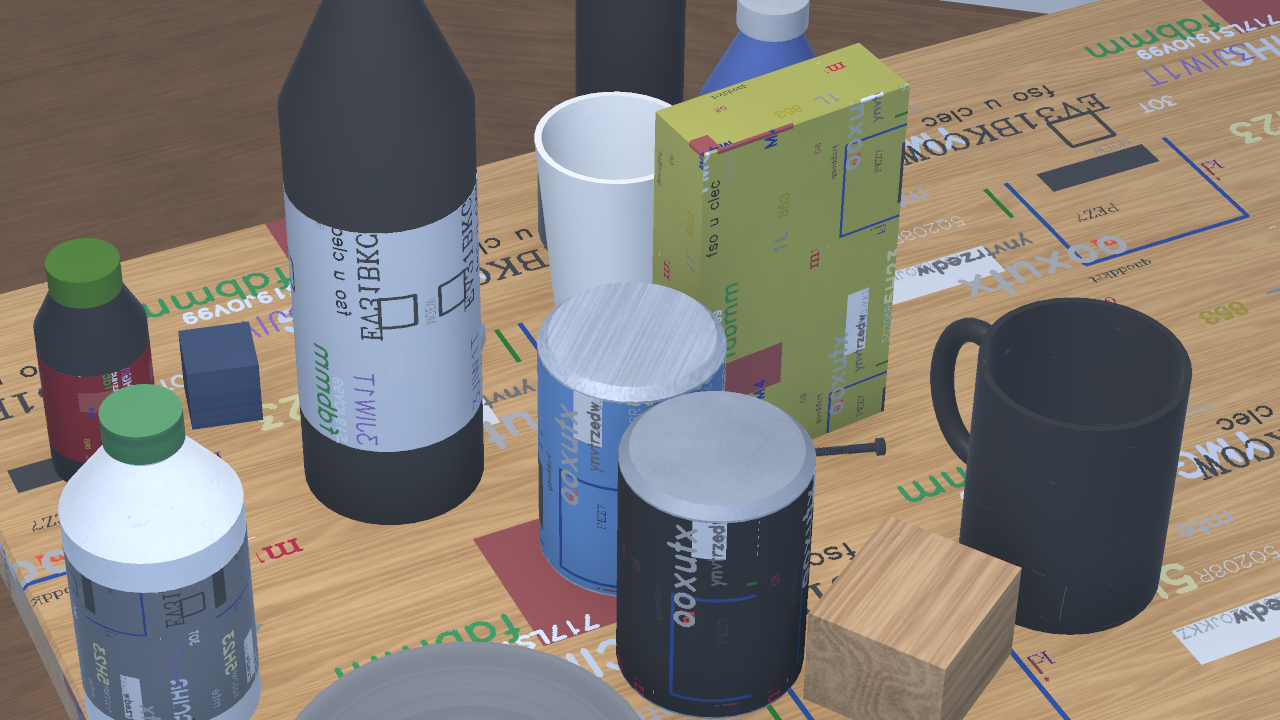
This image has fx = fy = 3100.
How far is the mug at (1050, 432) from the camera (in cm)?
123.3
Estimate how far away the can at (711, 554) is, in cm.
116.2
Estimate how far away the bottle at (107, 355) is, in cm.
126.2
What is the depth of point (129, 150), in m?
2.971
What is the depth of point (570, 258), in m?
1.320
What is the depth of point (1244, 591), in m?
1.259
